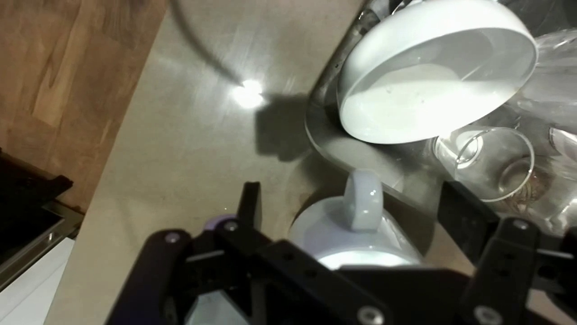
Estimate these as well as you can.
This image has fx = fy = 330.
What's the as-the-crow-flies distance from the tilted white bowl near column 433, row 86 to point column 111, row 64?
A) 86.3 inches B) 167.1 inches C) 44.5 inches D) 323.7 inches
C) 44.5 inches

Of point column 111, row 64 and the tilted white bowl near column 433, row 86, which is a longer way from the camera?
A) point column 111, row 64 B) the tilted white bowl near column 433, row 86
A) point column 111, row 64

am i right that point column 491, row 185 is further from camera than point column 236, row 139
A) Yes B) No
A) Yes

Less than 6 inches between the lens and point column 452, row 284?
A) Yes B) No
A) Yes

